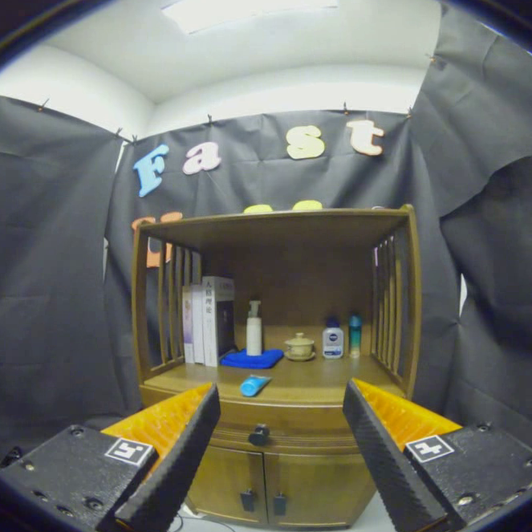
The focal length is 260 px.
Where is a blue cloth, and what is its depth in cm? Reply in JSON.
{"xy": [237, 360], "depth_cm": 64.3}
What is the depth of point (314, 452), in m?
0.381
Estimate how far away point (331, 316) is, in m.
0.737
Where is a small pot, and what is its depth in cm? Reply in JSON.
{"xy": [298, 346], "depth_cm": 68.6}
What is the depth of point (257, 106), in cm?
141.6
